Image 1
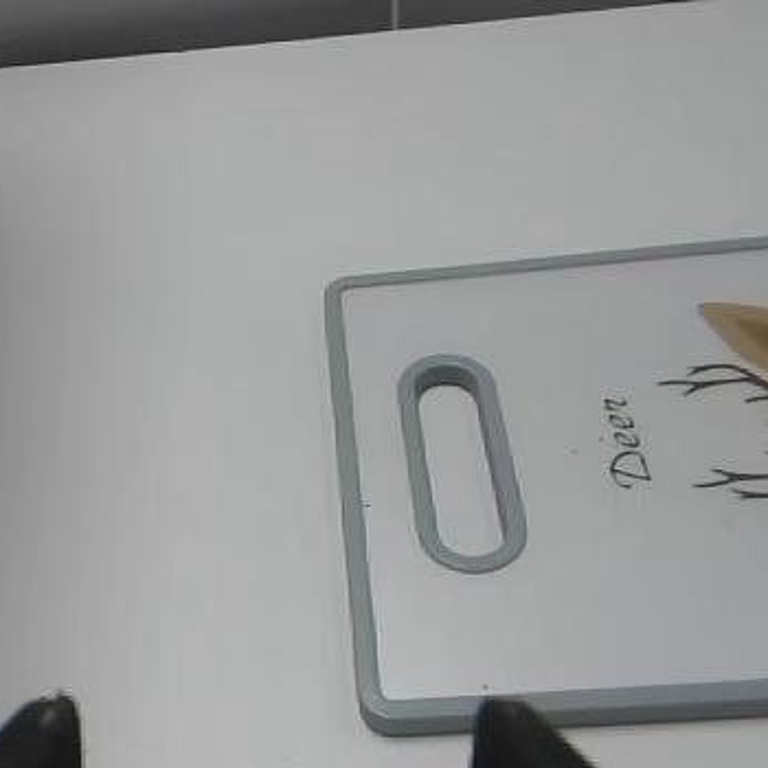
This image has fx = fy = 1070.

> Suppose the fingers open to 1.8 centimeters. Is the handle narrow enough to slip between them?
no
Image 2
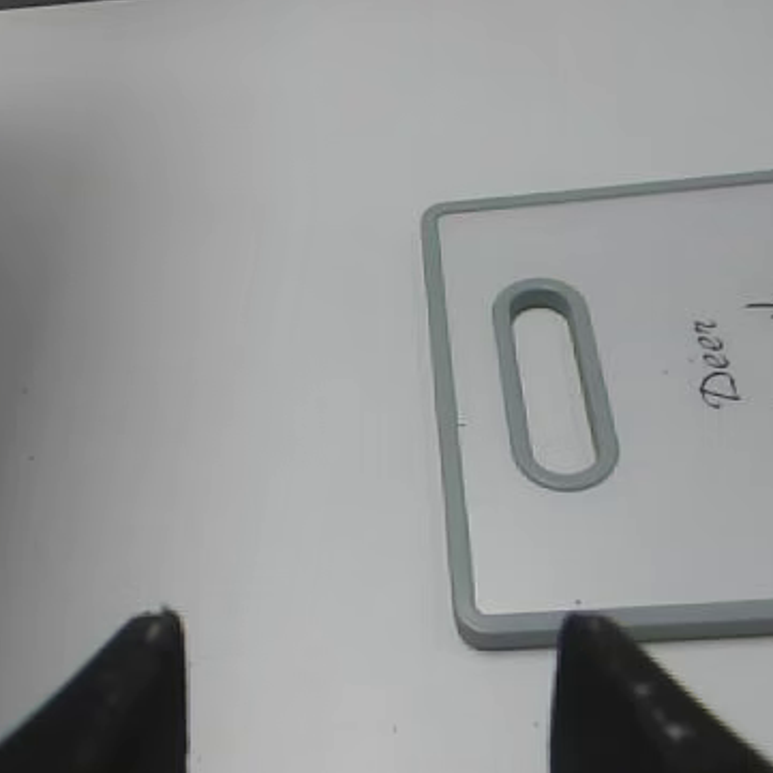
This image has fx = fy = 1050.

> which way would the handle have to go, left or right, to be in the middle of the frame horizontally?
left
